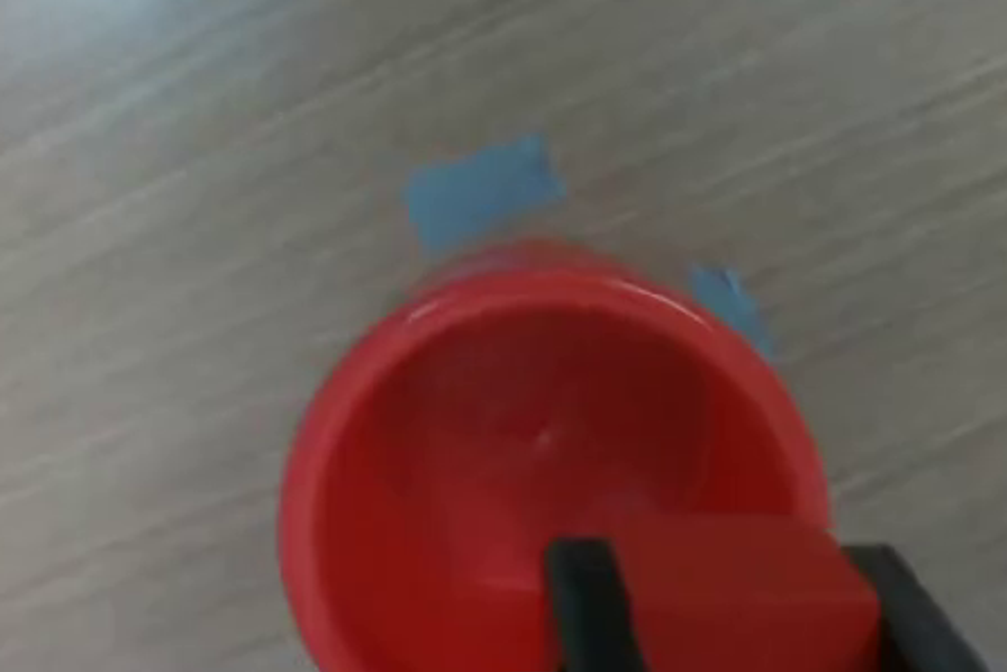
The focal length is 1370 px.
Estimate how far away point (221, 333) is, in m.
0.312
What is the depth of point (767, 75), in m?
0.302
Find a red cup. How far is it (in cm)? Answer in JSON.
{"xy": [547, 396], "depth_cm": 30.5}
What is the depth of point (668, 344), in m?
0.301
